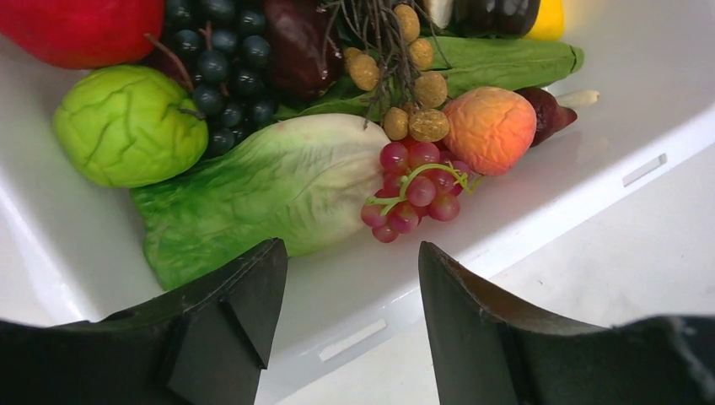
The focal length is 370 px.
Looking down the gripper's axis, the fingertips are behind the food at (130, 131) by 2.3 in.
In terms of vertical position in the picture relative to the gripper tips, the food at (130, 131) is further up.
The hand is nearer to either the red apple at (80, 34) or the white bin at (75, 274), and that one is the white bin.
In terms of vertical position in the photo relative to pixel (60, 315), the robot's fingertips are further up.
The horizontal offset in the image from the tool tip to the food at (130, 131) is 4.4 in to the left.
